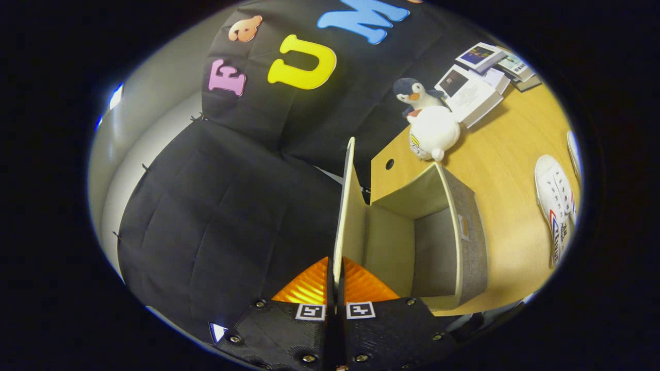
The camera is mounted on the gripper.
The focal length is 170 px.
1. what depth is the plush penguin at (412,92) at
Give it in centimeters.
Approximately 38.6 centimeters.
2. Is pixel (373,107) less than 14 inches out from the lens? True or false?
False.
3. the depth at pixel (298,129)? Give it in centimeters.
Approximately 89.4 centimeters.
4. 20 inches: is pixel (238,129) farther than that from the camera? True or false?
True.
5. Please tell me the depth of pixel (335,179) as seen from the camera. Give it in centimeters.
Approximately 114.0 centimeters.
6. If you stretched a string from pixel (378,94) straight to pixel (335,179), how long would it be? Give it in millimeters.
Approximately 682 millimeters.
